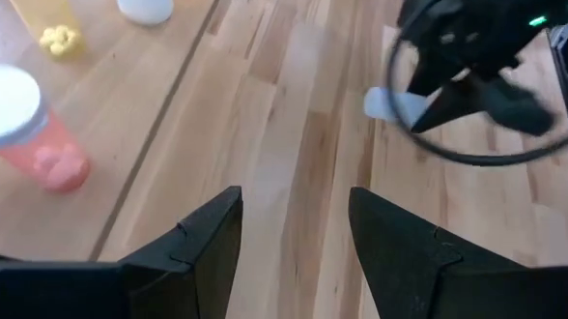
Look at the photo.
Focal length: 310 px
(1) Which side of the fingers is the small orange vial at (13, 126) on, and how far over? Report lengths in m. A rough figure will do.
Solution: Left 0.09m
